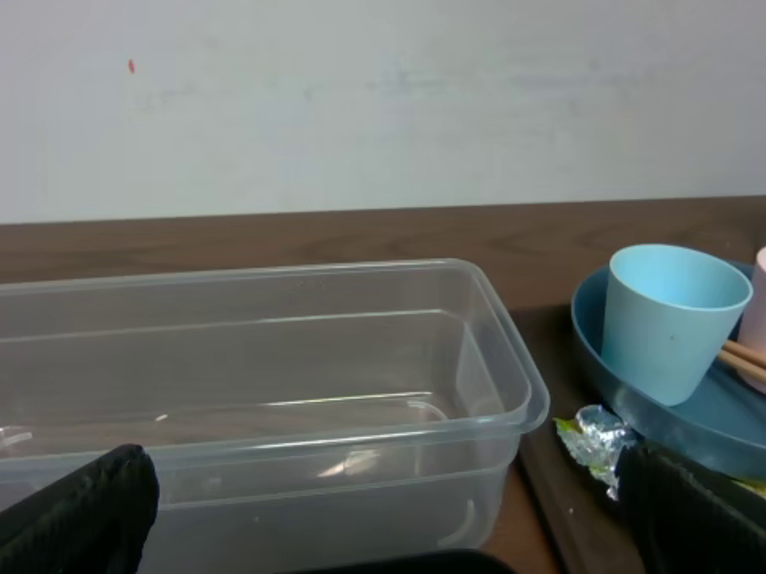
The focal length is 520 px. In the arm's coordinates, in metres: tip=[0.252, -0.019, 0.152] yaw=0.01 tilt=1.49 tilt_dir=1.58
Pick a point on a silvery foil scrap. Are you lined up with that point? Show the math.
Silvery foil scrap: pixel (597, 436)
Going straight down, the gripper lands: below the image
Offset right in the image ≈ 0.121 m
Offset up in the image ≈ 0.142 m
Image right, in the arm's axes = (cos(yaw), sin(yaw)) = (cos(0.01), sin(0.01)) = (1.000, 0.010)
Image up, in the arm's axes = (-sin(yaw), cos(yaw)) = (-0.010, 1.000)
Move = offset right · image right + offset up · image up = 0.121 · (1.000, 0.010) + 0.142 · (-0.010, 1.000) = (0.120, 0.143) m
New position = tip + move = (0.252, -0.019) + (0.120, 0.143) = (0.372, 0.124) m
Distance to move = √(0.120² + 0.143²) = 0.187 m
Lined up (within 0.02 m)? 0.187 ≥ 0.02, so no
